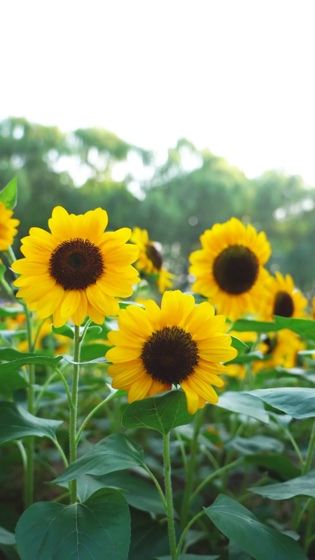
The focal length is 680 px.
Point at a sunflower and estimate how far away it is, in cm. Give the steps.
Position in the image: (169, 349)
Opposite edges: (108, 350), (235, 349)
Size in pixels = sqrt((235 - 108)**2 + (350 - 349)**2) = 127 px
Actual size ~ 13.9 cm
Depth = focal length * actual size / size in pixels = 680 * 13.9 / 127 = 74.4 cm
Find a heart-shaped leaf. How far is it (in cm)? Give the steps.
Position in the image: (106, 458)
Opposite edges: (54, 480), (139, 446)
Size in pixels = sqrt((139 - 54)**2 + (480 - 446)**2) = 92 px
Actual size ~ 10.1 cm
Depth = focal length * actual size / size in pixels = 680 * 10.1 / 92 = 74.7 cm
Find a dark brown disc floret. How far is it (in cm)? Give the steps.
Position in the image: (169, 355)
Opposite edges: (156, 380), (183, 329)
Size in pixels = sqrt((183 - 156)**2 + (380 - 329)**2) = 58 px
Actual size ~ 6.3 cm
Depth = focal length * actual size / size in pixels = 680 * 6.3 / 58 = 73.9 cm
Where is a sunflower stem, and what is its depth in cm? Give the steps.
Position in the image: (74, 409)
Opposite edges: (72, 503), (75, 325)
Size in pixels = sqrt((75 - 72)**2 + (503 - 325)**2) = 178 px
Actual size ~ 21.1 cm
Depth = focal length * actual size / size in pixels = 680 * 21.1 / 178 = 80.6 cm
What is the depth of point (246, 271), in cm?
112.1
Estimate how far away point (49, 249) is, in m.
0.790
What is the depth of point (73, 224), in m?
0.790
